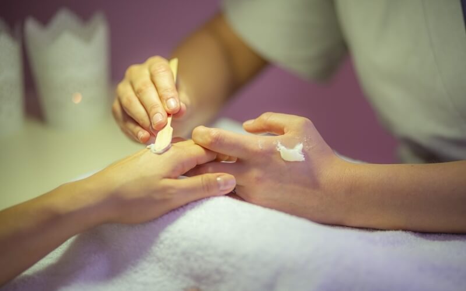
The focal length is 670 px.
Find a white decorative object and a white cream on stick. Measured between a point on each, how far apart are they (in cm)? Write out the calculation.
White decorative object: pixel (70, 68), depth ~ 81.6 cm
White cream on stick: pixel (167, 130), depth ~ 63.2 cm
Gap across the image ~ 15.7 cm
Depth gap = 81.6 - 63.2 = 18.4 cm
Straight-line distance = sqrt(gap across the image**2 + depth gap**2) = sqrt(15.7**2 + 18.4**2) = 24.2 cm
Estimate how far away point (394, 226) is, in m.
0.615
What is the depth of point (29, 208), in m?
0.576
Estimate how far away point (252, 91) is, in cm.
97.9
